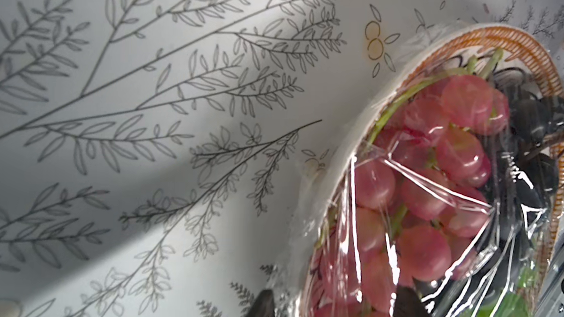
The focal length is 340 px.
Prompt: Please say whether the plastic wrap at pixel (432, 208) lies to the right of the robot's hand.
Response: Yep

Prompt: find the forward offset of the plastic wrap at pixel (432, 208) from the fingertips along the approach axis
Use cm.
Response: 3.7 centimetres or so.

